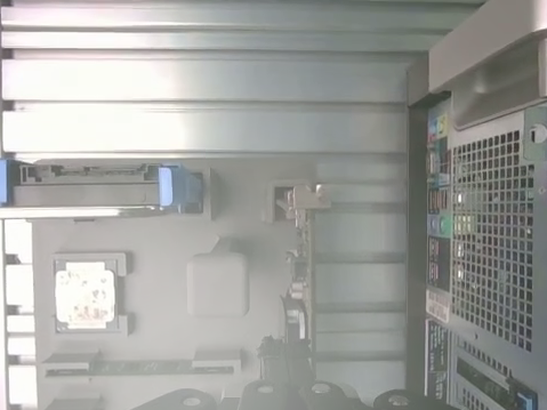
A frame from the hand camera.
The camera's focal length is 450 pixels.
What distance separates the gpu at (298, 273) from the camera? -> The estimated depth of the gpu at (298, 273) from the camera is 0.284 meters.
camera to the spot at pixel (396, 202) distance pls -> From the viewpoint of this photo, the spot at pixel (396, 202) is 0.357 meters away.
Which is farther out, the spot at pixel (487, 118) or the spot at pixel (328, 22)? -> From the camera's viewpoint, the farther of the spot at pixel (487, 118) and the spot at pixel (328, 22) is the spot at pixel (328, 22).
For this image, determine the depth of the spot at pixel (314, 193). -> The camera's distance to the spot at pixel (314, 193) comes out to 0.230 meters.
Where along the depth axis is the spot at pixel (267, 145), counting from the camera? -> The z-distance from the camera to the spot at pixel (267, 145) is 0.352 meters.
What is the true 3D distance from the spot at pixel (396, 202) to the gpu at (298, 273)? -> The vector from the spot at pixel (396, 202) to the gpu at (298, 273) has a length of 0.118 meters.
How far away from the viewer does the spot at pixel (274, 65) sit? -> The estimated depth of the spot at pixel (274, 65) from the camera is 0.352 meters.
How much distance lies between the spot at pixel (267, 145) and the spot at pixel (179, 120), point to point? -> The distance of the spot at pixel (267, 145) from the spot at pixel (179, 120) is about 0.071 meters.
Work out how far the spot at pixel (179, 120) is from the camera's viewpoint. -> The camera's distance to the spot at pixel (179, 120) comes out to 0.349 meters.
